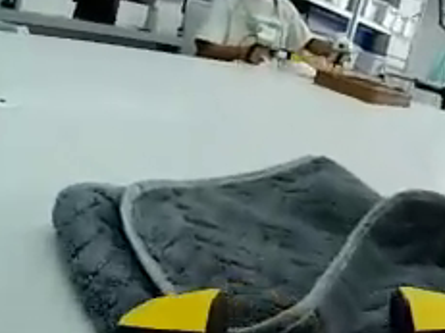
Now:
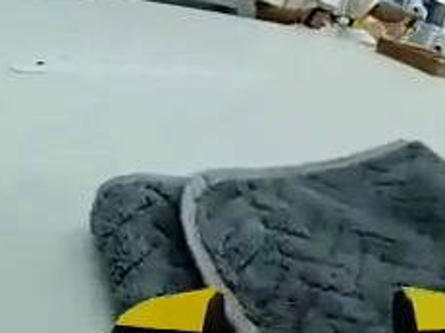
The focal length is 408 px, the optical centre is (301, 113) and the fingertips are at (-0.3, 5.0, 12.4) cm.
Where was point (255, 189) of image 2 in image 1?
[180, 195]
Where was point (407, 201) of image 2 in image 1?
[308, 203]
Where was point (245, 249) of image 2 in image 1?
[168, 235]
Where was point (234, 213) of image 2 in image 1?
[163, 212]
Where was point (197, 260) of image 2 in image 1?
[132, 243]
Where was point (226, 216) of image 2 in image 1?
[156, 214]
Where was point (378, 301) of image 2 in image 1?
[276, 275]
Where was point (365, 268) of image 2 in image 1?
[264, 250]
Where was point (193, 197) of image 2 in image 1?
[130, 199]
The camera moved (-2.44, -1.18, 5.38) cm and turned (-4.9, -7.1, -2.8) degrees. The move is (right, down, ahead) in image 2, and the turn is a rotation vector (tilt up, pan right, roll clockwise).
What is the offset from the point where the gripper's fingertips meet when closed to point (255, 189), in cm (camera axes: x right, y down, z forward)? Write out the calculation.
Match in image 1: (180, 195)
Lens distortion: too large to triangulate
Depth ≈ 21.0 cm
Right of the camera = (x − centre x) × depth ÷ focal length = (255 − 301) × 21.0 ÷ 408 = -2.4 cm
Down from the camera = (y − centre y) × depth ÷ focal length = (189 − 113) × 21.0 ÷ 408 = 3.9 cm
Offset = (right, down, depth) − fingertips = (-2.4, 3.9, 21.0) − (-0.3, 5.0, 12.4) = (-2.1, -1.1, 8.6) cm
Would the fingertips close on that exact spot? no
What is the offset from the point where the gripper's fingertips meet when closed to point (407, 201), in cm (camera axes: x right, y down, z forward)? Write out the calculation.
Match in image 1: (308, 203)
Lens distortion: too large to triangulate
Depth ≈ 23.4 cm
Right of the camera ≈ 6.3 cm
Down from the camera ≈ 5.2 cm
Offset = (right, down, depth) − fingertips = (6.3, 5.2, 23.4) − (-0.3, 5.0, 12.4) = (6.6, 0.2, 11.0) cm
Would the fingertips close on that exact spot? no
